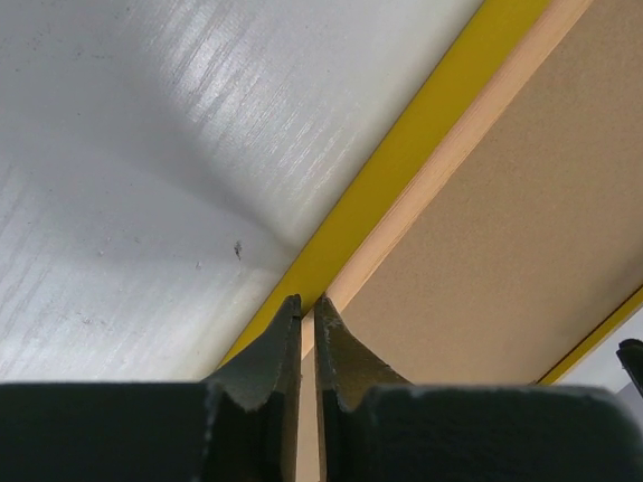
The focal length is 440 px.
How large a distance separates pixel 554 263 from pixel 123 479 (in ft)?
0.828

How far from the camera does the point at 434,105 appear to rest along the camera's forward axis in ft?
0.427

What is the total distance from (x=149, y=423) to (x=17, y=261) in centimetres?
10.0

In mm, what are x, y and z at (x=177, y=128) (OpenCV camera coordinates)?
(-35, -27, 106)

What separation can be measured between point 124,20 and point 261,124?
38 millimetres

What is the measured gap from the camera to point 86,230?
0.111 meters

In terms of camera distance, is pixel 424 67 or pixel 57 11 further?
pixel 424 67

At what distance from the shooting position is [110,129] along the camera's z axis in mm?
99

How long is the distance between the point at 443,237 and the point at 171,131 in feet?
0.370

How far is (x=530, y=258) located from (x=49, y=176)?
0.209 metres

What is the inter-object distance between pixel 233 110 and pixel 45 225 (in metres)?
0.054

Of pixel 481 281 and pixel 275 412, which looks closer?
pixel 275 412

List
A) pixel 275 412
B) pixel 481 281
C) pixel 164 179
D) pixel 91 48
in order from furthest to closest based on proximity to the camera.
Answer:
pixel 481 281
pixel 164 179
pixel 91 48
pixel 275 412

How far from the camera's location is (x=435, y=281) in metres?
0.192

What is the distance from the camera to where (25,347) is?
0.124 meters

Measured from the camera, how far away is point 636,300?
338 mm

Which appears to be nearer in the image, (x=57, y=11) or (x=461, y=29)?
(x=57, y=11)

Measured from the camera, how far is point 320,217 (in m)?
0.144

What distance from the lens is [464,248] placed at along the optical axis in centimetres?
18.8

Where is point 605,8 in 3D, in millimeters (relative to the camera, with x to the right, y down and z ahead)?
(88, -72, 138)

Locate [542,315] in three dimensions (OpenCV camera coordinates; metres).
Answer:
(0.140, 0.047, 0.277)

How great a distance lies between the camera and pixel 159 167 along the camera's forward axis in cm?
11.0

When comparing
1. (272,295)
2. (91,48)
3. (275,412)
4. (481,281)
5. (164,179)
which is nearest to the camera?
(275,412)
